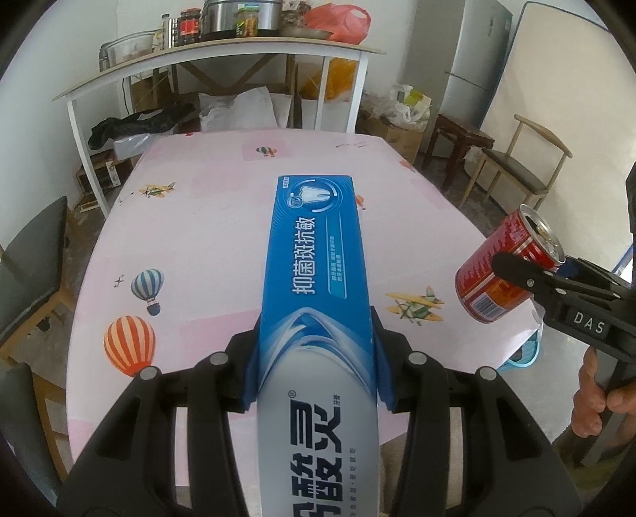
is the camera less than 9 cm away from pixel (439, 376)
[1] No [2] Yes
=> [2]
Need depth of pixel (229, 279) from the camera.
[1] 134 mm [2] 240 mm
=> [2]
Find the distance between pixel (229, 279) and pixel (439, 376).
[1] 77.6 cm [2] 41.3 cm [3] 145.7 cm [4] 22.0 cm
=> [4]
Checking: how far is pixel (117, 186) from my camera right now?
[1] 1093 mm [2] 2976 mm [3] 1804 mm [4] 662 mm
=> [1]
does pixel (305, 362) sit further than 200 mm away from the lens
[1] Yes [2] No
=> [2]
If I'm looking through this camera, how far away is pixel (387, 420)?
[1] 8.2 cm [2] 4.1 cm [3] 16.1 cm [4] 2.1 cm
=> [3]
